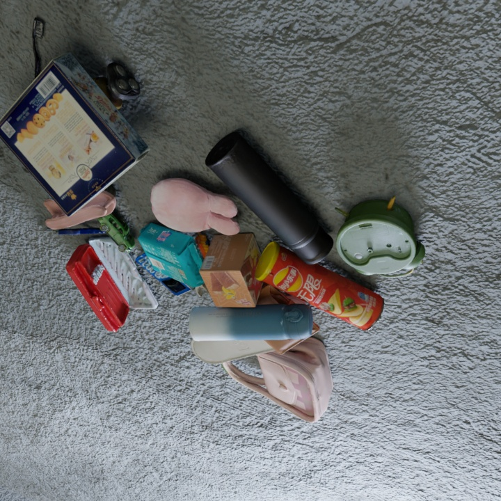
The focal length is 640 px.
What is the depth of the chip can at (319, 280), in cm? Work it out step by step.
Edge pixels: (260, 257), (379, 316)
True span across the view ≈ 22.7 cm
Span in pixels = √((379 - 260)² + (316 - 257)²) = 133 px
Depth = focal length × true span / span in pixels = 640 × 22.7 / 133 = 109.2 cm
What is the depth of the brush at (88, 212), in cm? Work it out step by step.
Edge pixels: (47, 209), (116, 199)
True span across the view ≈ 12.5 cm
Span in pixels = √((116 - 47)² + (209 - 199)²) = 70 px
Depth = focal length × true span / span in pixels = 640 × 12.5 / 70 = 114.3 cm
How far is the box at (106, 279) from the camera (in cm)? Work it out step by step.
Edge pixels: (77, 246), (125, 320)
True span across the view ≈ 17.6 cm
Span in pixels = √((125 - 77)² + (320 - 246)²) = 88 px
Depth = focal length × true span / span in pixels = 640 × 17.6 / 88 = 128.0 cm
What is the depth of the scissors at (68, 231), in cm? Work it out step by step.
Edge pixels: (39, 231), (105, 231)
True span across the view ≈ 12.6 cm
Span in pixels = 105 - 39 = 66 px
Depth = focal length × true span / span in pixels = 640 × 12.6 / 66 = 122.2 cm
